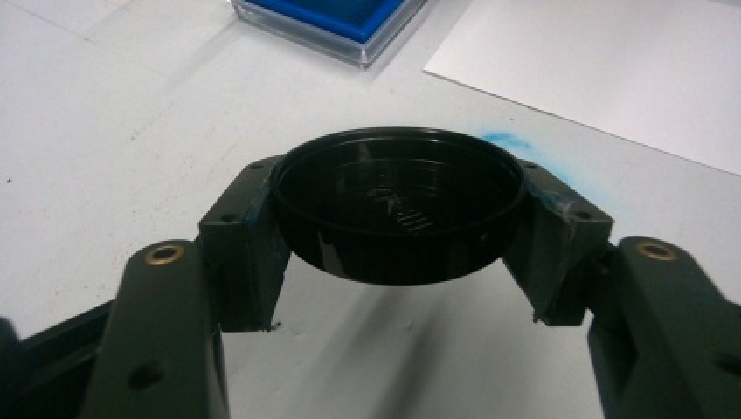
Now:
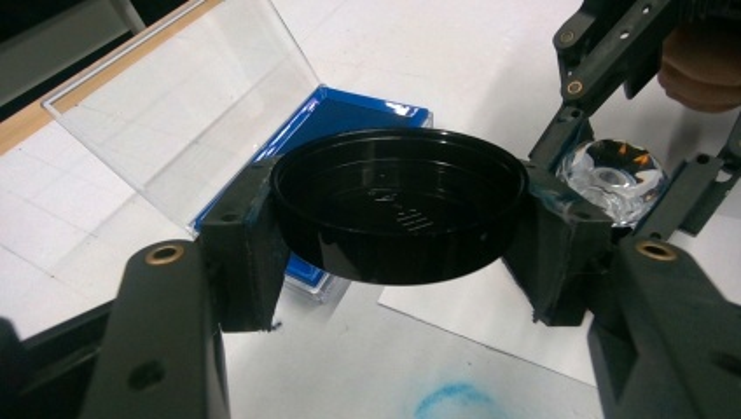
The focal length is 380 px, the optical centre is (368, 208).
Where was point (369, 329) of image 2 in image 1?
[414, 91]
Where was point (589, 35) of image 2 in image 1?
out of view
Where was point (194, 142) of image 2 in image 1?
out of view
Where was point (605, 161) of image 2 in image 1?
moved
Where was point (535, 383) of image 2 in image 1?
[573, 136]
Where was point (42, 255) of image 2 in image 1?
[73, 23]
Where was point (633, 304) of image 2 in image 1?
on the gripper
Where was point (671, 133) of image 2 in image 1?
out of view
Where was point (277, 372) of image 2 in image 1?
[322, 119]
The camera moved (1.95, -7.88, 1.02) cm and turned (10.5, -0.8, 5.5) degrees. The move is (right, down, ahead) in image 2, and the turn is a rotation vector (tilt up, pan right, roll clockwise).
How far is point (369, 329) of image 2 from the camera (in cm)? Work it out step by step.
Match in image 1: (414, 91)
Lens distortion: small
Without the rotation = (414, 91) rotated by (-10.5, 0.8, -5.5) degrees = (410, 160)
Parallax in y = 160 - 329 = -169 px
Pixels from centre = 160 - 208 = -48 px
Depth = (focal length * move down - pixels from centre * move ahead) / parallax = (380 * (-7.88) - (-48) * 1.02) / (-169) = (-2994.4 - (-48.96)) / (-169) = -2945.44 / (-169) = 17.4 cm
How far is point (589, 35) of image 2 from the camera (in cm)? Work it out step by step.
Match in image 1: out of view, so can't triangulate
Estimated depth ≈ 14.8 cm
